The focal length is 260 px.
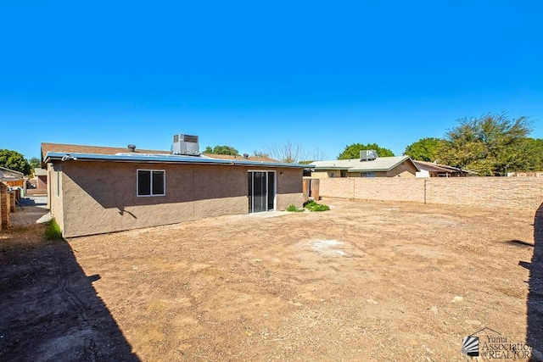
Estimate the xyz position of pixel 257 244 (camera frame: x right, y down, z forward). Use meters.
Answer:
(-0.38, 1.74, 7.19)

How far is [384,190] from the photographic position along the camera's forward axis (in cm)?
1956

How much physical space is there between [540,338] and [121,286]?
5.77 m

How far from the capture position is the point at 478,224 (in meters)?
10.3

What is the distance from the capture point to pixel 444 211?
1401 cm

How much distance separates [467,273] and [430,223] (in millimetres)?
5955

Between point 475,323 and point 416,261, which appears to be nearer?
point 475,323

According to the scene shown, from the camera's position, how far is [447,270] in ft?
17.0

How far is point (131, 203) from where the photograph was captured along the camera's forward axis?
8.84 metres

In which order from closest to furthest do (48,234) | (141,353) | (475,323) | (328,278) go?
(141,353)
(475,323)
(328,278)
(48,234)

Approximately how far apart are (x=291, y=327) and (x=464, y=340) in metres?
1.92

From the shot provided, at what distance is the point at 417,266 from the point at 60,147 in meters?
15.4

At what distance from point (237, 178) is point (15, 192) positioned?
1531 cm

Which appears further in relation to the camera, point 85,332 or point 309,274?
point 309,274

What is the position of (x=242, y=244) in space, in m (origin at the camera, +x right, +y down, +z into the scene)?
(-0.80, 1.74, 7.20)

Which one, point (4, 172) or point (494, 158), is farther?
point (494, 158)

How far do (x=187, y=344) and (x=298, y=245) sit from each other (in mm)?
4500

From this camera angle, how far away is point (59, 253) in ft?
20.7

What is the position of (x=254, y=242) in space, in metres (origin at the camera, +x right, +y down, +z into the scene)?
(-0.49, 1.73, 7.37)

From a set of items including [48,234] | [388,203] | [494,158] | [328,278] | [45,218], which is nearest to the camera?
[328,278]

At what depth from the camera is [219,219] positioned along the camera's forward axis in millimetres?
10781

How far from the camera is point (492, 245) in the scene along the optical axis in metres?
7.13

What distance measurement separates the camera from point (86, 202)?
26.1 ft
